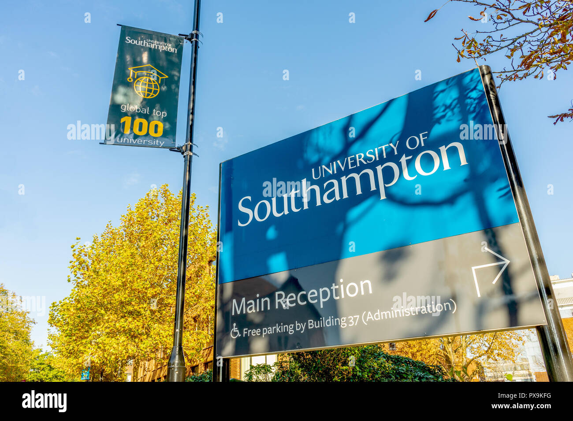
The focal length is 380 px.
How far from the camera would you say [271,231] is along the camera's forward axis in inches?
232

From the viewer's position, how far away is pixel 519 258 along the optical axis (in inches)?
158

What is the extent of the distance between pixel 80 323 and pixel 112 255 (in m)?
3.46

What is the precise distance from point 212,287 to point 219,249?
13.8m

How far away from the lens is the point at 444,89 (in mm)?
5090

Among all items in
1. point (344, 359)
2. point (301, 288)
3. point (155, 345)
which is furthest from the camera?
point (155, 345)

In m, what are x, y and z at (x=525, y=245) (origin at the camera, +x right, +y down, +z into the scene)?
(2.56, 0.38, 4.02)

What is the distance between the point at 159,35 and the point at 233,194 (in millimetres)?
4170

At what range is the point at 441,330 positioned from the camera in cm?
417

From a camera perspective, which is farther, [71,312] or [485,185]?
[71,312]

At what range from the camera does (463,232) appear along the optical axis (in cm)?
443

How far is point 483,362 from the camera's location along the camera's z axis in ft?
83.5

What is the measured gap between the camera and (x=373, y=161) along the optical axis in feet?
17.6

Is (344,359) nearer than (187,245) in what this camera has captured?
No

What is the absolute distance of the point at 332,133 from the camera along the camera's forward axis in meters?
5.91

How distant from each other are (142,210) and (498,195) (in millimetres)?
18753

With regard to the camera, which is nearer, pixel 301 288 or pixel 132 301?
pixel 301 288

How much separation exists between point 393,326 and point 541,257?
175 centimetres

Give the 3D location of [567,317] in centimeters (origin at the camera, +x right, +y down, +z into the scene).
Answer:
(3950, 1505, 5300)

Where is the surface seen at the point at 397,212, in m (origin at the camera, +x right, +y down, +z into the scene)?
(1.45, 0.03, 4.94)

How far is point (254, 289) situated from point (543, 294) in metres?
3.68

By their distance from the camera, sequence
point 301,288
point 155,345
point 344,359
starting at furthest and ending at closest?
point 155,345, point 344,359, point 301,288

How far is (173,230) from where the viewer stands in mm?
19672
